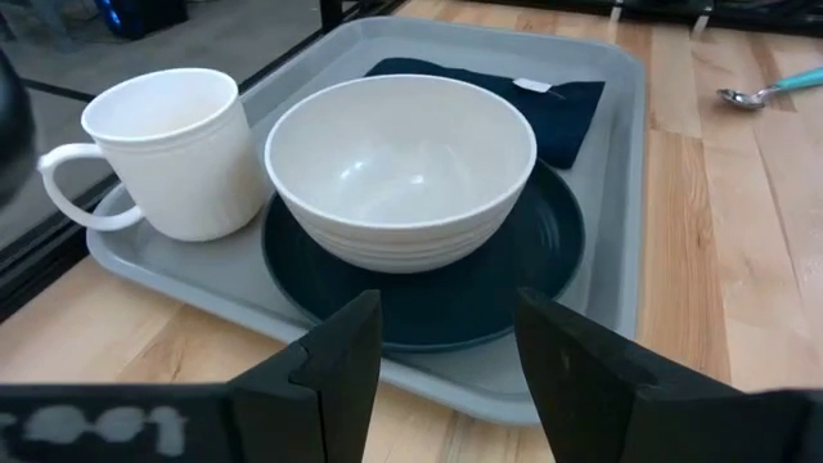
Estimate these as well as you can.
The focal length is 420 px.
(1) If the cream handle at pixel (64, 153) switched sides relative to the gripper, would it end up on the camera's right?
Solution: yes
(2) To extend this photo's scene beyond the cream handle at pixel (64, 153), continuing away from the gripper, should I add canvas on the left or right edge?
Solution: left
